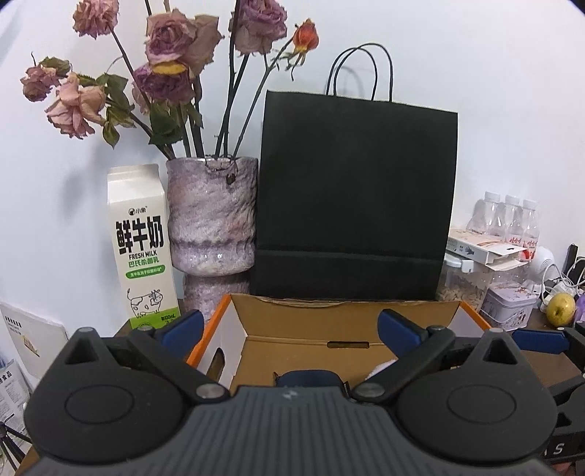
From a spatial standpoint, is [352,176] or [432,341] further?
[352,176]

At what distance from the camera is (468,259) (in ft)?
1.12

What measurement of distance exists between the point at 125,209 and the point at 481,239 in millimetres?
504

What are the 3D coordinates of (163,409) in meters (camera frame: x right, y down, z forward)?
(-0.029, 0.037, 0.048)

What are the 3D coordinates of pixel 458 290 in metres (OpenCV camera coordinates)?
(0.258, 0.071, 0.360)

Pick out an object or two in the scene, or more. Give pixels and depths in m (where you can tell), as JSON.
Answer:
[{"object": "fresh milk carton", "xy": [140, 245], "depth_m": 0.289}, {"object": "black paper bag", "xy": [354, 197], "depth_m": 0.323}, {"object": "open cardboard box", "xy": [314, 331], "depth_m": 0.351}, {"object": "yellow-green fruit", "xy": [559, 309]}]

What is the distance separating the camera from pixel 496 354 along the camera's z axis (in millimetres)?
72

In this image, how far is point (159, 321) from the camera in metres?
0.32

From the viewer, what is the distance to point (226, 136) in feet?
0.95

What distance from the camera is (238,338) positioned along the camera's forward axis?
0.33 meters

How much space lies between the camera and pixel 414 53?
35.4 centimetres

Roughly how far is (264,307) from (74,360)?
286 millimetres

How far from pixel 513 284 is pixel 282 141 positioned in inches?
19.35

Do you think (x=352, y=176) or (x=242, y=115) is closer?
(x=352, y=176)

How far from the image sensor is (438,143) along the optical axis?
29.0 cm

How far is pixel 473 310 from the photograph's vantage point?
29.7 cm

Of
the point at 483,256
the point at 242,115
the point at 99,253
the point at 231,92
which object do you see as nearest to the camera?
the point at 231,92

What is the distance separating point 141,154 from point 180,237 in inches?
8.53
